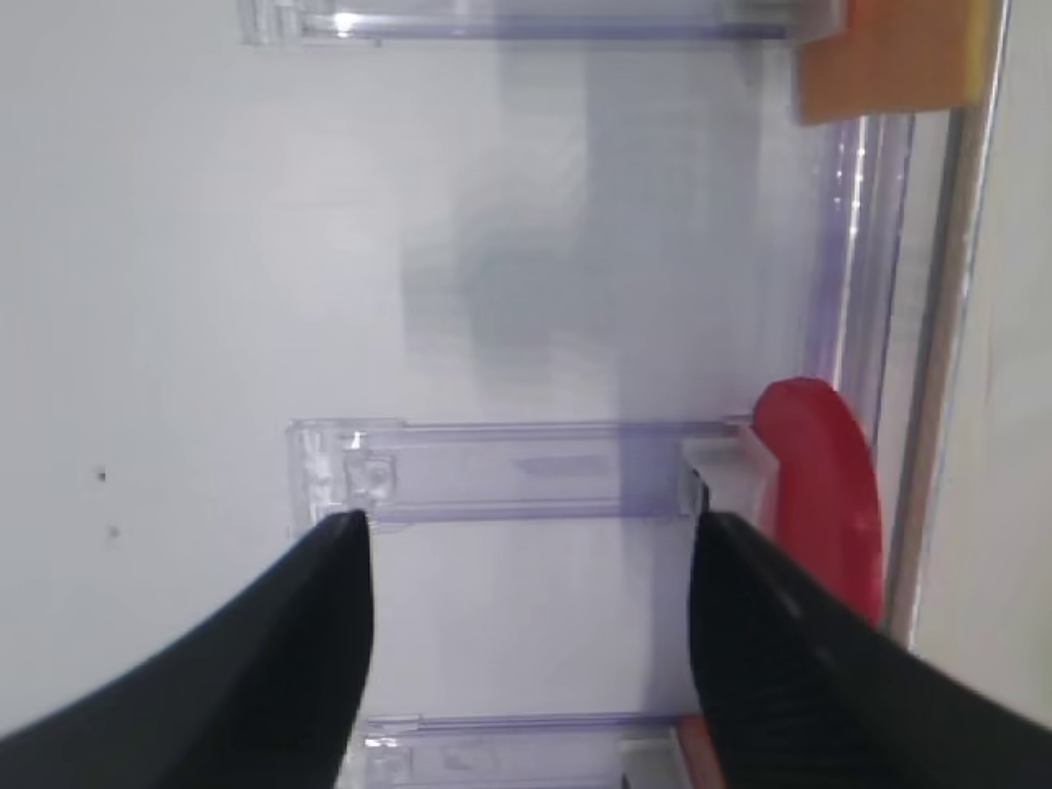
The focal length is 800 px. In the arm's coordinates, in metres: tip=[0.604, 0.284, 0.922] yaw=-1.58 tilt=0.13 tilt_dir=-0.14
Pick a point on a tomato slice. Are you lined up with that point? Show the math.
Tomato slice: pixel (821, 508)
Going straight down, the gripper lands at: (519, 339)
Offset right in the picture ≈ 0.073 m
Offset up in the picture ≈ -0.030 m
Picture right, in the arm's axes = (cos(yaw), sin(yaw)) = (cos(-1.58), sin(-1.58)) = (-0.009, -1.000)
Picture up, in the arm's axes = (-sin(yaw), cos(yaw)) = (1.000, -0.009)
Move = offset right × picture right + offset up × picture up = 0.073 × (-0.009, -1.000) + (-0.030) × (1.000, -0.009) = (-0.031, -0.073) m
New position = tip + move = (0.604, 0.284) + (-0.031, -0.073) = (0.573, 0.211) m
Distance to move = √((-0.031)² + (-0.073)²) = 0.079 m
Lined up (within 0.02 m)? 0.079 ≥ 0.02, so no
